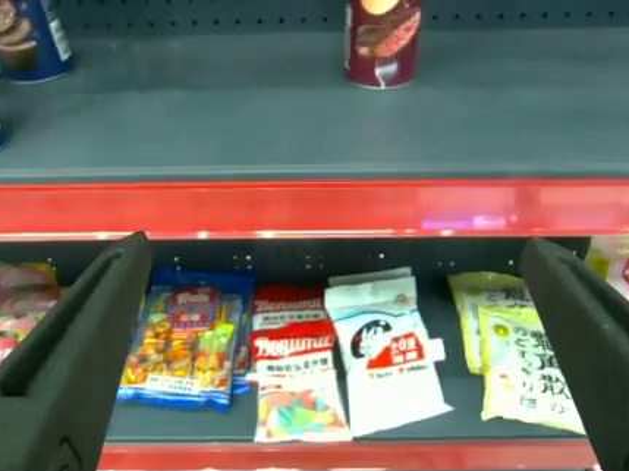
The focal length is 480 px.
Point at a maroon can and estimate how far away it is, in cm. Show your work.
Position in the image: (370, 41)
Endpoints: (348, 43), (417, 45)
Size in the image = sqrt((417 - 348)^2 + (45 - 43)^2) = 69 px
Actual size: about 6.0 cm
Distance from the camera = focal length * actual size / size in the image = 480 * 6.0 / 69 = 41.7 cm
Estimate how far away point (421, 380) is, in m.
0.663
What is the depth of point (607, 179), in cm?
33.4
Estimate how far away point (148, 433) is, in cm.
64.0
